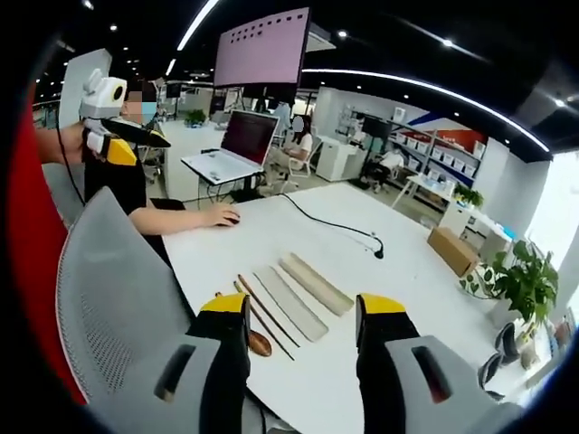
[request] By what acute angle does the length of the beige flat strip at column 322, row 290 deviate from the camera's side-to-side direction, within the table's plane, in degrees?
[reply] Around 47°.
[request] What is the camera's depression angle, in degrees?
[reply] Around 30°.
